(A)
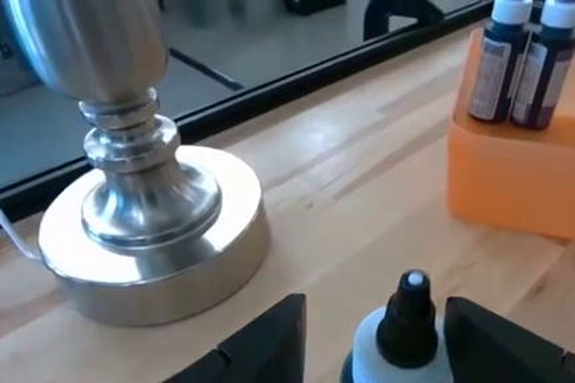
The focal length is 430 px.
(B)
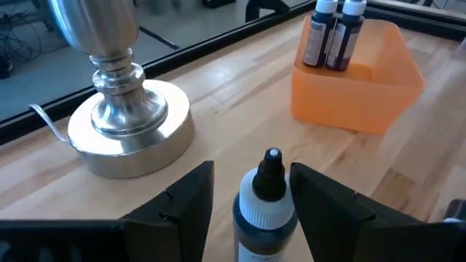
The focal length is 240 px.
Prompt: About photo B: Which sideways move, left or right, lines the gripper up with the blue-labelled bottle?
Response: right

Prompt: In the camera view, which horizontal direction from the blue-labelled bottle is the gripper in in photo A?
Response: left

